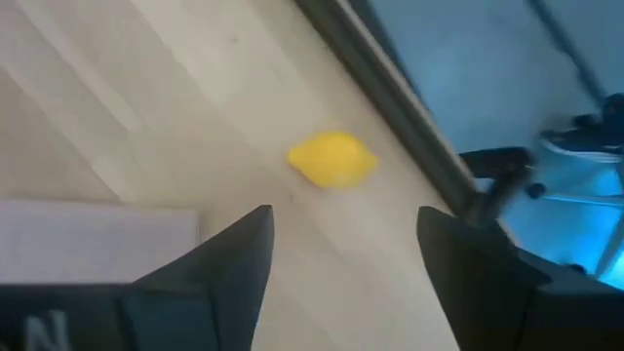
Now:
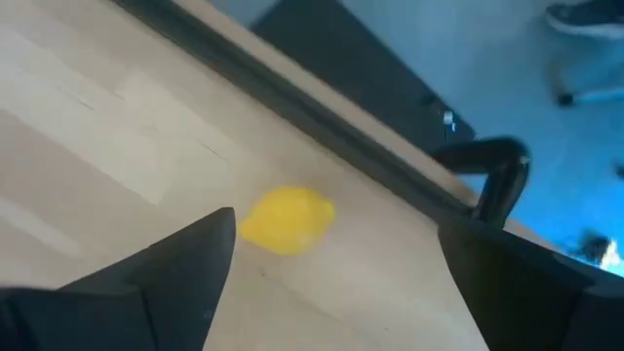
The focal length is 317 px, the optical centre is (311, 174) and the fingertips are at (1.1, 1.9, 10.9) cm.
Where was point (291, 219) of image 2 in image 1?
[336, 160]
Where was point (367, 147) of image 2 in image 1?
[419, 128]
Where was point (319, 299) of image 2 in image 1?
[334, 236]
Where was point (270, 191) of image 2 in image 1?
[325, 132]
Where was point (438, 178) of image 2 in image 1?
[458, 162]
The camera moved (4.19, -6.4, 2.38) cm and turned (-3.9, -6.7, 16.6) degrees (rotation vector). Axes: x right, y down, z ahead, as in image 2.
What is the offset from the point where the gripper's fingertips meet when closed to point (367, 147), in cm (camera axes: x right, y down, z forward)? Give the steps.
Match in image 1: (419, 128)
Lens distortion: small
Corrected for the turn = (419, 128) rotated by (3.9, 6.7, -16.6) degrees = (442, 67)
Parallax in y = 67 - 147 = -80 px
Pixels from centre = 67 - 174 = -107 px
Depth = (focal length × move down - pixels from centre × move ahead) / parallax = (317 × (-6.4) - (-107) × 2.38) / (-80) = (-2028.8 - (-254.66)) / (-80) = -1774.14 / (-80) = 22.2 cm
Right of the camera = (x - centre x) × depth / focal length = (367 - 311) × 22.2 / 317 = 3.9 cm
Down from the camera = (y - centre y) × depth / focal length = (147 - 174) × 22.2 / 317 = -1.9 cm
From the fingertips = (right, down, depth) - fingertips = (3.9, -1.9, 22.2) - (1.1, 1.9, 10.9) = (2.8, -3.8, 11.3) cm
If I closed now, would that point be between the fingertips? no
